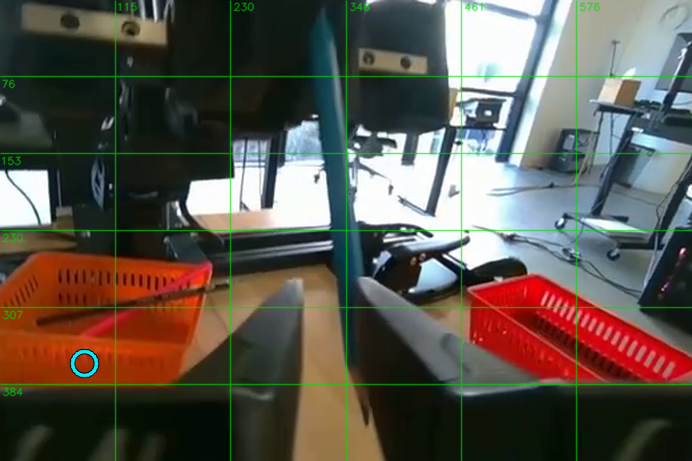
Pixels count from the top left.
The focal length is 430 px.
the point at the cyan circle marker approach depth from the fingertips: 144 mm
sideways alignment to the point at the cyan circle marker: Left 152 mm
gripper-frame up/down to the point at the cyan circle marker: Down 137 mm
